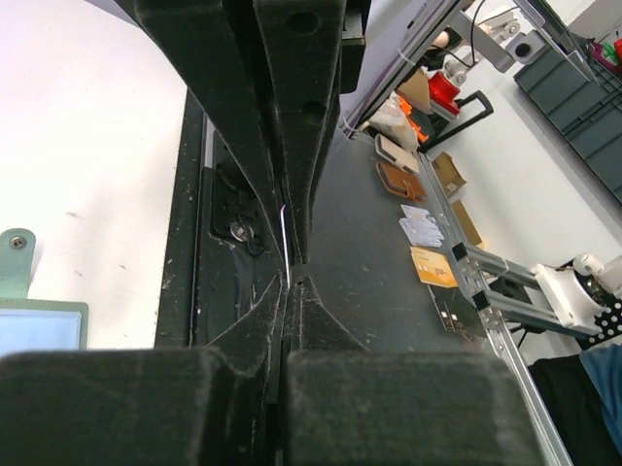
- Is the point at <591, 94> in front of the point at <273, 78>, as seen from the camera? Answer in JSON.
- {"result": false}
- Is the point at <603, 335> in front of the point at <51, 231>, as seen from the camera? Answer in JSON.
- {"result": false}
- Is the point at <501, 140> in front of the point at <354, 204>, as seen from the camera? Answer in JSON.
- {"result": false}
